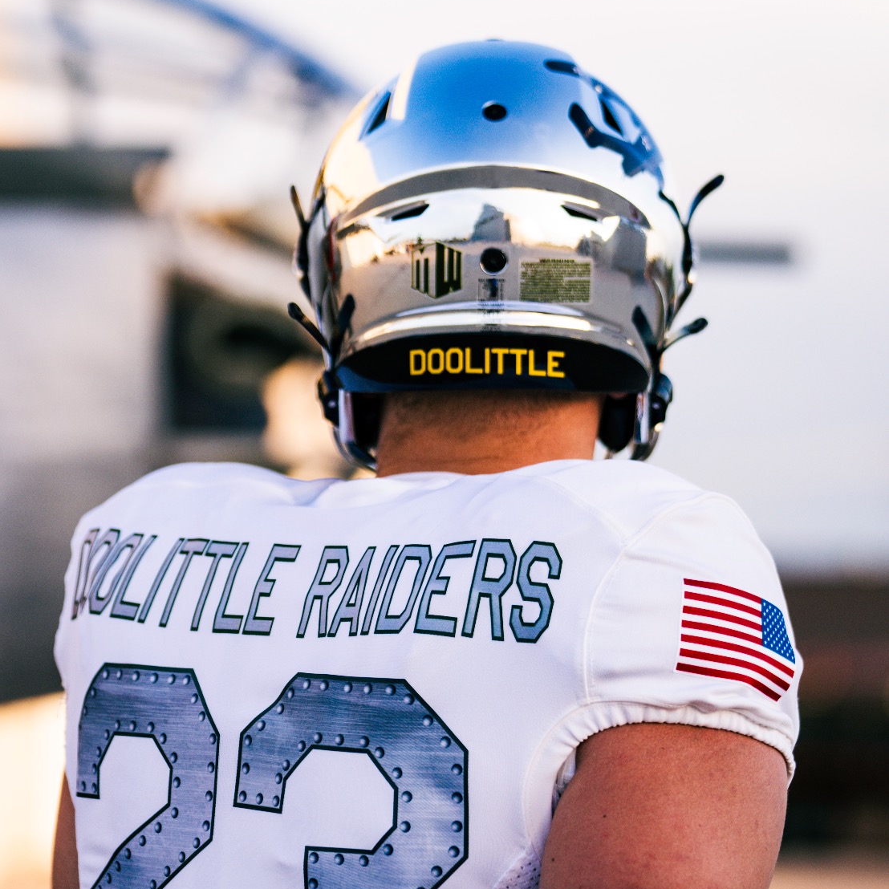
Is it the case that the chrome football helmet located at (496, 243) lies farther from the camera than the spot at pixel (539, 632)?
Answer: Yes.
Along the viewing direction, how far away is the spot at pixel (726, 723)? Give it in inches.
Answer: Roughly 46.6 inches.
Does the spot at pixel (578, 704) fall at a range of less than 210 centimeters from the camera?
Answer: Yes.
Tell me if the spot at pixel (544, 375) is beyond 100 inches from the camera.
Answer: No.
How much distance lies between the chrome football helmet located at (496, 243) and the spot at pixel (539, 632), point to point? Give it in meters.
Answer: Roughly 0.306 meters.
